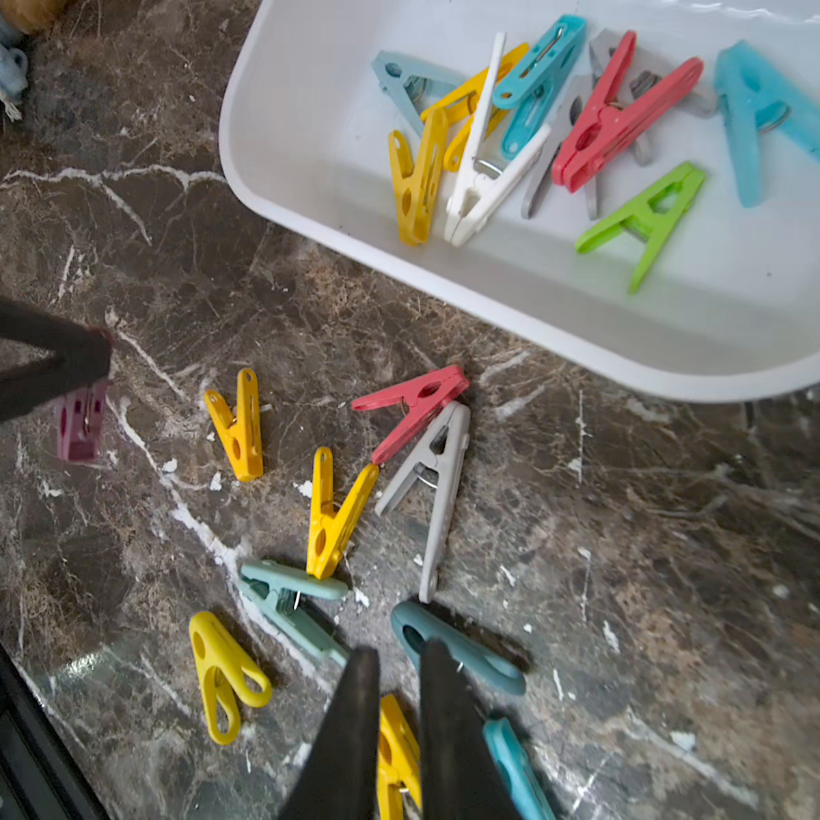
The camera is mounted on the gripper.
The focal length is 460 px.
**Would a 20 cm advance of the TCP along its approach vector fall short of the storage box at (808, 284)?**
nope

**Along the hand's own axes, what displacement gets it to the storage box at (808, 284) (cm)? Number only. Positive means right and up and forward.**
+13.9, +5.3, +9.6

